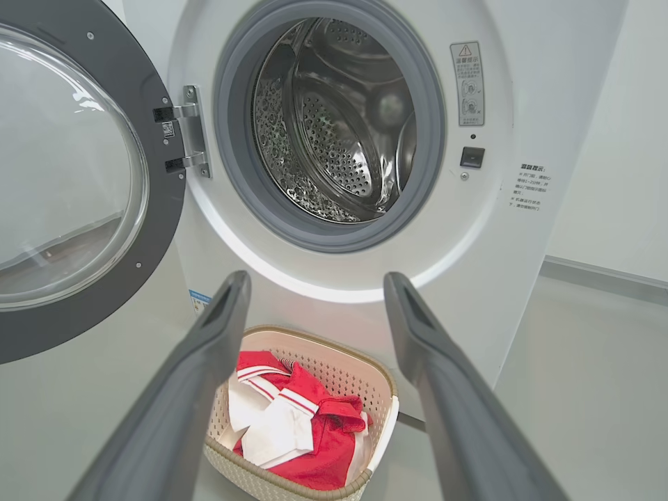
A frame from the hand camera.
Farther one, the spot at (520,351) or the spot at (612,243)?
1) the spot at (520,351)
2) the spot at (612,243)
2)

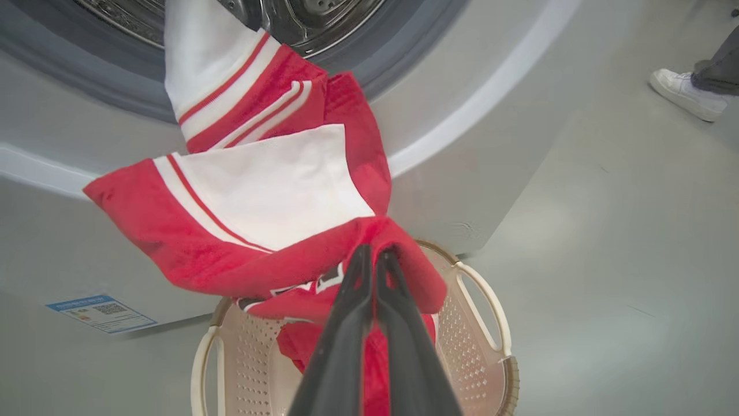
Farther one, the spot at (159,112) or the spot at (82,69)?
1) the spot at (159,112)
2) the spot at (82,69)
1)

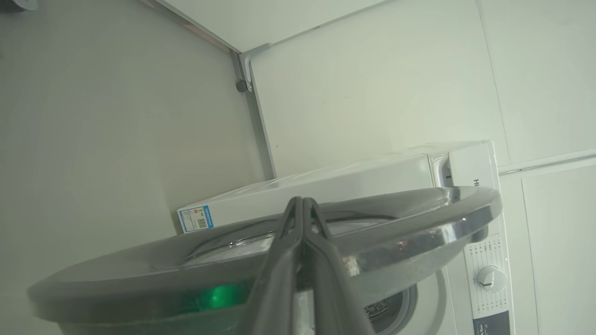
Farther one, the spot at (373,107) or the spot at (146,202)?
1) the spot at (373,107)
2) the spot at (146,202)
1)

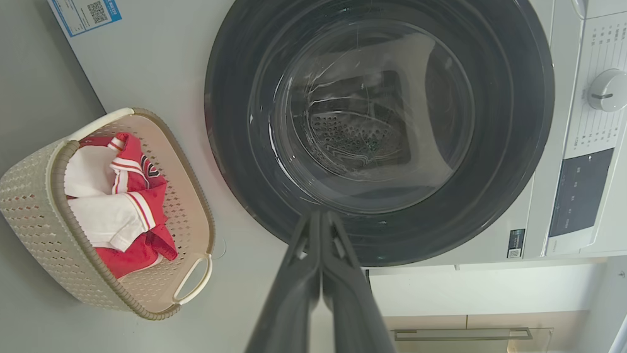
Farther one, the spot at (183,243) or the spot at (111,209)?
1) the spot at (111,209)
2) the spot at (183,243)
2)

